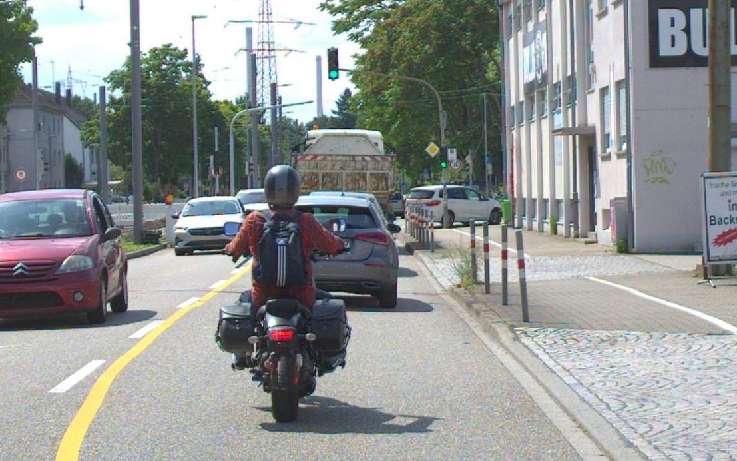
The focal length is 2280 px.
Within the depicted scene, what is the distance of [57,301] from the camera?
25.0m

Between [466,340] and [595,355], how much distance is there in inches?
123

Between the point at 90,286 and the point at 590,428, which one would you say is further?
the point at 90,286

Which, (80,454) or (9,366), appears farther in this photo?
(9,366)

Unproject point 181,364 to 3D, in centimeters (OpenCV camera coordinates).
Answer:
(-156, 111, 1906)

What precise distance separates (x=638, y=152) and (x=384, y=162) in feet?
28.4

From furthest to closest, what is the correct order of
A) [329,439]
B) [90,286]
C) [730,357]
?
[90,286]
[730,357]
[329,439]

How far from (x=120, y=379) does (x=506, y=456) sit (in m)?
5.21

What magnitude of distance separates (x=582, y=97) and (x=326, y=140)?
7139 millimetres

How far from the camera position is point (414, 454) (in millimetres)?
13085

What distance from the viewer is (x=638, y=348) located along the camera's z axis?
20.4 m

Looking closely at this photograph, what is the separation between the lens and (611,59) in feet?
182

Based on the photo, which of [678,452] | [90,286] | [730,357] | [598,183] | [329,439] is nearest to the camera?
[678,452]

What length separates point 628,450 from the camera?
13040 mm

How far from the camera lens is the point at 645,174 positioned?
4773 centimetres

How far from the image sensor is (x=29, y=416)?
1490 centimetres

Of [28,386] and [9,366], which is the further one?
[9,366]

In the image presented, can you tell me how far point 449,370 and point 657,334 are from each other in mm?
3794

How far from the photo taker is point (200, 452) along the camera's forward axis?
512 inches

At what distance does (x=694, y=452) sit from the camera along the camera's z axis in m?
12.8

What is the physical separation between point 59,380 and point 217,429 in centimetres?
364

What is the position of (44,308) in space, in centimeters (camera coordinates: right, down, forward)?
(-359, 85, 2535)

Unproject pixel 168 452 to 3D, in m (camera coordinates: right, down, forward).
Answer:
(-1.13, 1.25, 12.97)
